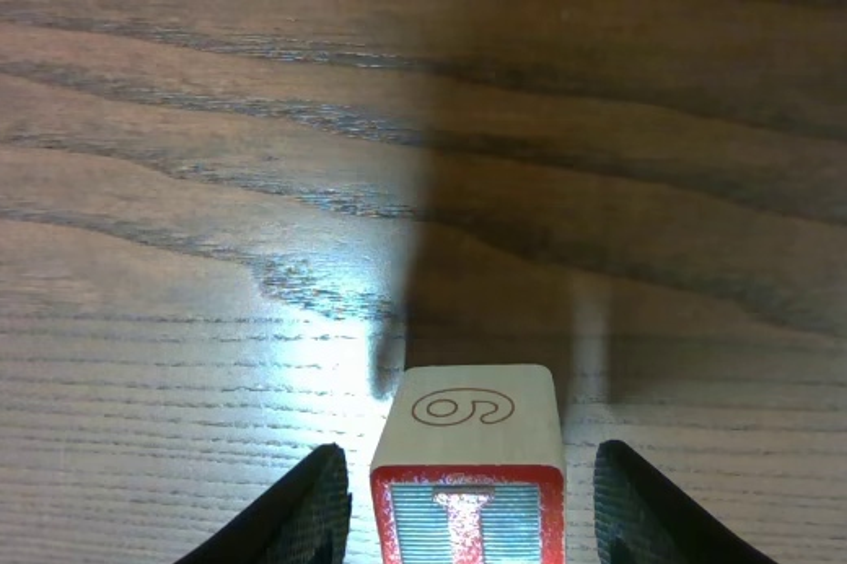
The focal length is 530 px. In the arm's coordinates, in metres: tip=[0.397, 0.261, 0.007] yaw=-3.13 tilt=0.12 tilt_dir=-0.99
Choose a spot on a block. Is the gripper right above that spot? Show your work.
Block: at (466, 465)
Spot straight below the gripper: (463, 485)
Gap right in the image ≈ 0.001 m
Gap up in the image ≈ 0.015 m
Image right, in the arm's axes = (cos(yaw), sin(yaw)) = (cos(-3.13), sin(-3.13)) = (-1.000, -0.012)
Image up, in the arm's axes = (-sin(yaw), cos(yaw)) = (0.012, -1.000)
Move = gap right × image right + gap up × image up = 0.001 × (-1.000, -0.012) + 0.015 × (0.012, -1.000) = (-0.001, -0.015) m
Target = tip + move = (0.397, 0.261) + (-0.001, -0.015) = (0.396, 0.246) m
Distance to move = √((-0.001)² + (-0.015)²) = 0.015 m
Lined up (within 0.02 m)? 0.015 < 0.02, so yes
